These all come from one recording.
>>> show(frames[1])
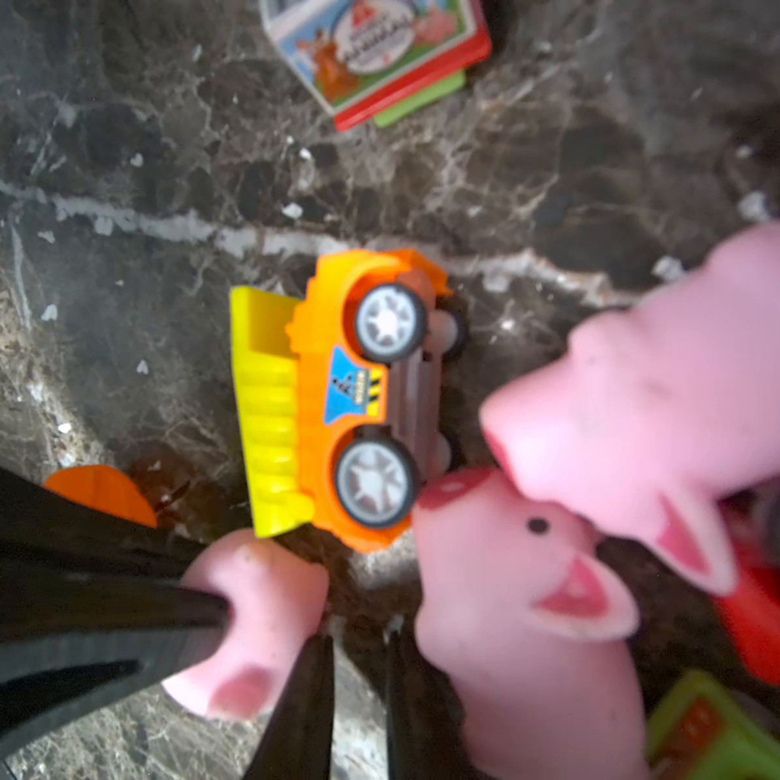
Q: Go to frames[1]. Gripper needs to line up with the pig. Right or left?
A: left
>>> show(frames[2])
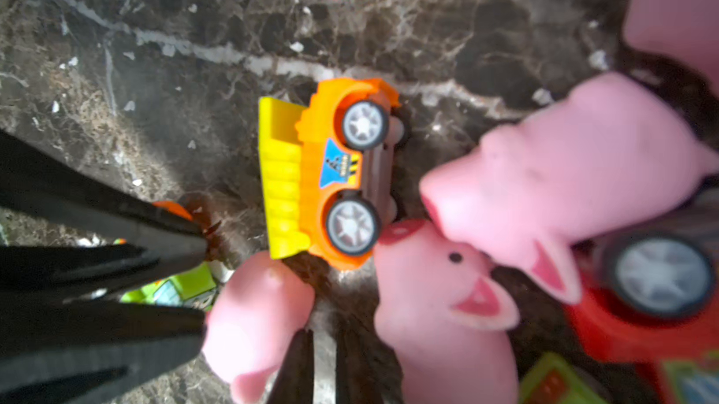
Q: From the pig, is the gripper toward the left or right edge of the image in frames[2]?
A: left
